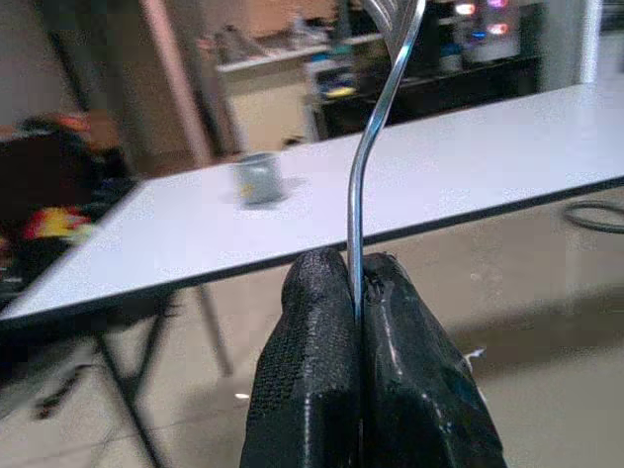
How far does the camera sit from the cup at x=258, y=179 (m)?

Approximately 0.69 m

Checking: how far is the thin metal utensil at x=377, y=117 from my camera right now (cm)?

Approximately 10 cm

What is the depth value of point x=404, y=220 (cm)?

Approximately 52 cm

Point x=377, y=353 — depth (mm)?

Approximately 64 mm

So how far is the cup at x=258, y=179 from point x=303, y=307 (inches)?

Approximately 25 in

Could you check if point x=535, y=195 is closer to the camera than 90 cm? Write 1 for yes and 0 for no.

1

